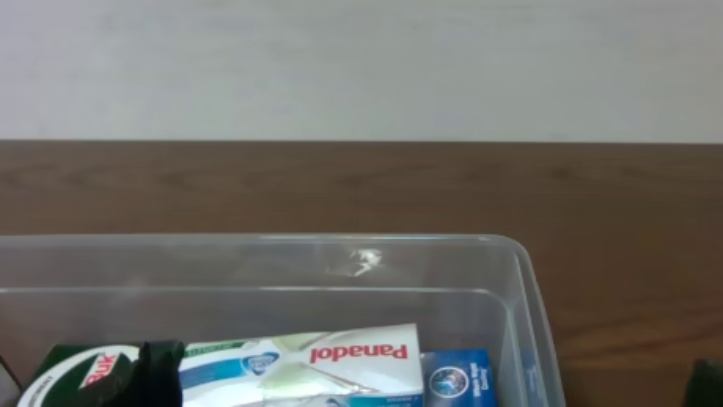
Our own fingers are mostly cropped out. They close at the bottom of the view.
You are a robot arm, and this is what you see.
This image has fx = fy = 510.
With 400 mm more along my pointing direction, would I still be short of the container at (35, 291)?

No

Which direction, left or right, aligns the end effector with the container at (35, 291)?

Left

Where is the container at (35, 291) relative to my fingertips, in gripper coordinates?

225 mm left, 89 mm down and 167 mm forward

